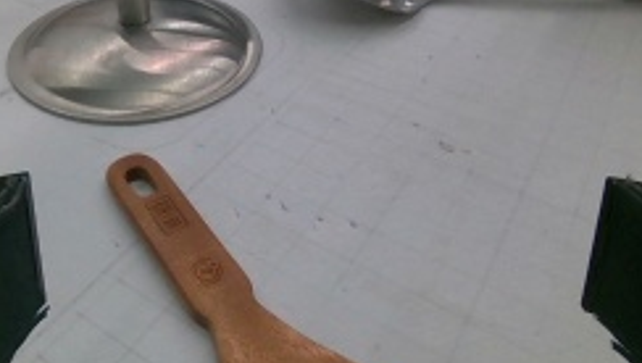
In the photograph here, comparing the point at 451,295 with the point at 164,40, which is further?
the point at 164,40

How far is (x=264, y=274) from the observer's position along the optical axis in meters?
0.224

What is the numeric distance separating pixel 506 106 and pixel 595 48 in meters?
0.101

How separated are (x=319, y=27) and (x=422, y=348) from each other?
0.741ft

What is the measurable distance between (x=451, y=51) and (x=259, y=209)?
0.591ft

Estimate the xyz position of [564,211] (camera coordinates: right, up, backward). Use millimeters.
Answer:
(107, -13, -268)

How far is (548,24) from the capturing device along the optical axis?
397mm

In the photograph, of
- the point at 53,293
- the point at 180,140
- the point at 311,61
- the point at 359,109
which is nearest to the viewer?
the point at 53,293

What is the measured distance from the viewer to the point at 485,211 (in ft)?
0.860

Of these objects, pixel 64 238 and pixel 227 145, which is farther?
pixel 227 145

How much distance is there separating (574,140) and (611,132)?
0.078ft

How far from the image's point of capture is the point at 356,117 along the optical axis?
0.303 m

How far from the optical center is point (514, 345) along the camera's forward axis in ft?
0.705

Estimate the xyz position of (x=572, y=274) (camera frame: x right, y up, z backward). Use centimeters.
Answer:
(9.9, -3.7, -24.1)

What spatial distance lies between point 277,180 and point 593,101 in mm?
191

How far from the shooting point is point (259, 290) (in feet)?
0.717

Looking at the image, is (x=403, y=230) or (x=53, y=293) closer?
(x=53, y=293)

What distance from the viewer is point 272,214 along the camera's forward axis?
0.247m

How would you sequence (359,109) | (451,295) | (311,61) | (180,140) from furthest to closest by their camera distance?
(311,61) → (359,109) → (180,140) → (451,295)

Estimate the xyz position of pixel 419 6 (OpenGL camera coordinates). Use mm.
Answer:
(66, 119, -393)

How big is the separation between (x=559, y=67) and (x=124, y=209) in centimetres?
26.9

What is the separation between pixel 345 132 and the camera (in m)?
0.293

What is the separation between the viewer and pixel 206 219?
0.241m
